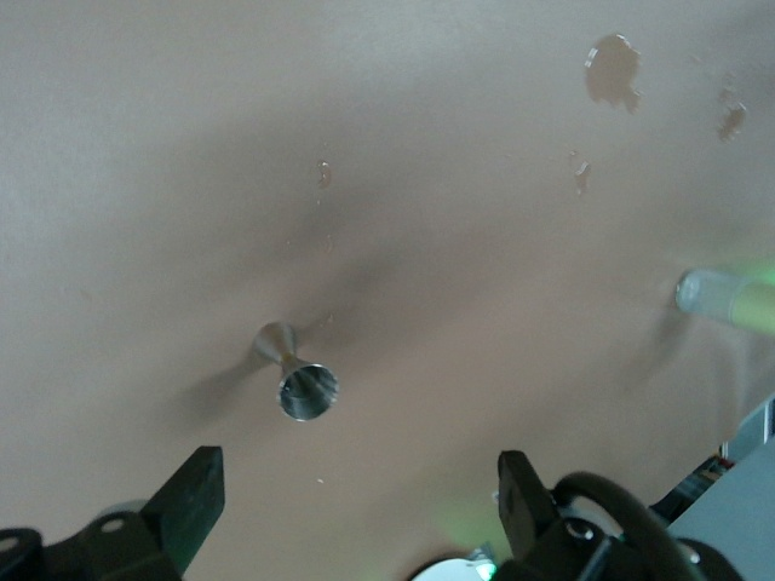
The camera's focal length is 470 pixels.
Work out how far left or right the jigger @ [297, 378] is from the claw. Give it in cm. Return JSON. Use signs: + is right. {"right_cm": -6.3}
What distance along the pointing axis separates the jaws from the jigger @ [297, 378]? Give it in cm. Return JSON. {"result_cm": 20.0}
